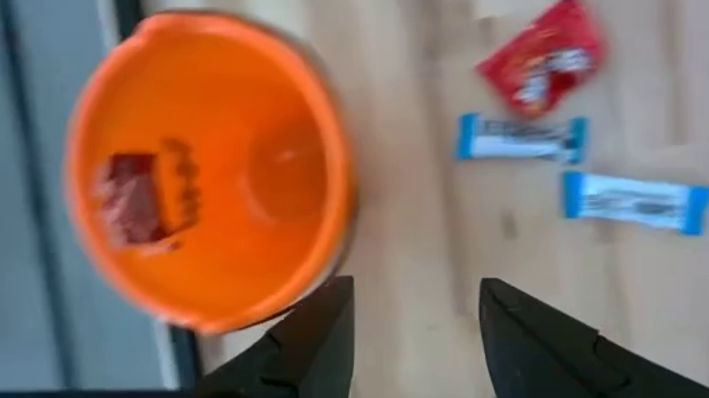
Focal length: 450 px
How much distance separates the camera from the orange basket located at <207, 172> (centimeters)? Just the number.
35.6
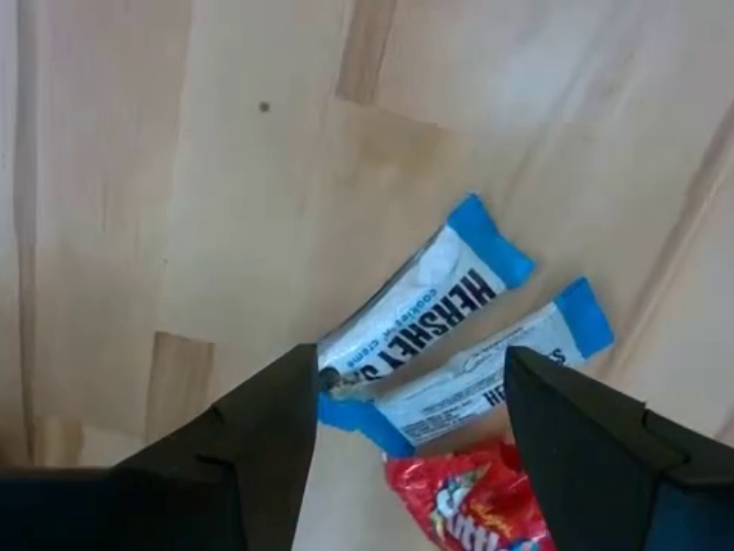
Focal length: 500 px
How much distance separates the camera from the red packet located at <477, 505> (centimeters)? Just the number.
18.3
